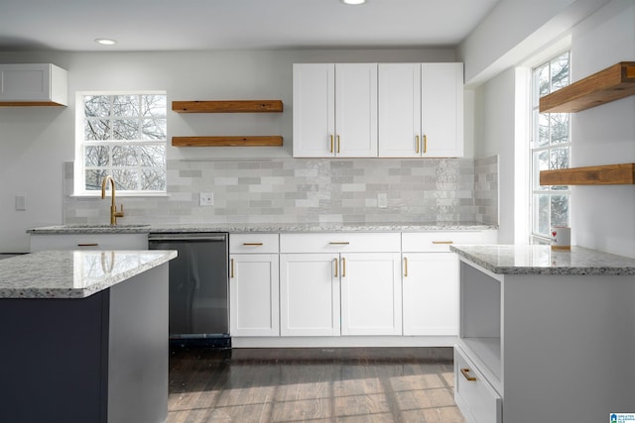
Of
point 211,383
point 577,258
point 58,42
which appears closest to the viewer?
point 577,258

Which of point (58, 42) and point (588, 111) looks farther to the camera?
point (58, 42)

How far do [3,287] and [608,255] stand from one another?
92.5 inches

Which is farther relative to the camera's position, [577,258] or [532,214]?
[532,214]

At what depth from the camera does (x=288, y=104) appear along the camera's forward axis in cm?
444

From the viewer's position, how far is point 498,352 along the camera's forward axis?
2.32 metres

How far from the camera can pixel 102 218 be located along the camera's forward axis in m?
4.50

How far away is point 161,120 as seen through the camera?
4605mm

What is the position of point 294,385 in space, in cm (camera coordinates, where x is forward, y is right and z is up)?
(318, -14, -104)

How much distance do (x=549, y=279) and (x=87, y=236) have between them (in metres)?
3.22

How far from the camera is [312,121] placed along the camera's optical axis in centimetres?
412

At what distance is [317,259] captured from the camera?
3895 millimetres

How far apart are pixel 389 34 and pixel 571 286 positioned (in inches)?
104

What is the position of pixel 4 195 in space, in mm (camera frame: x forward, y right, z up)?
(4500, -2631, 133)

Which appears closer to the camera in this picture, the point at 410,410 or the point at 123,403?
the point at 123,403

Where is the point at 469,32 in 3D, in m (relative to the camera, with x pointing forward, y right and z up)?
(3.98, 1.13, 1.33)

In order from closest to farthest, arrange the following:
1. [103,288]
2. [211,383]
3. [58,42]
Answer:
[103,288] → [211,383] → [58,42]

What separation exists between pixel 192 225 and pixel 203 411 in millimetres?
1804

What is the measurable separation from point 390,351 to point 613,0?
8.45 feet

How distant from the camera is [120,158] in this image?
4.62 m

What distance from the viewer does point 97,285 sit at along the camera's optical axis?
5.39ft

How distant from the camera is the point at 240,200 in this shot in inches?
176

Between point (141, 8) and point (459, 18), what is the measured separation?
2124mm
